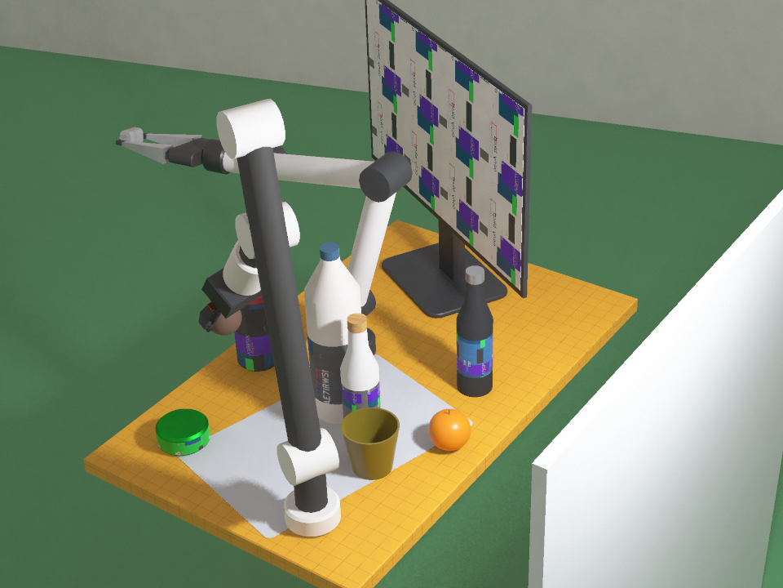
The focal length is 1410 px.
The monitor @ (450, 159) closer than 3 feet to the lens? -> no
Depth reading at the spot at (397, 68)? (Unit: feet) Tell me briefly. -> Depth: 8.4 feet.
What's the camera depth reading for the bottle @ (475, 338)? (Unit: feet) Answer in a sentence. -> Its depth is about 7.5 feet.
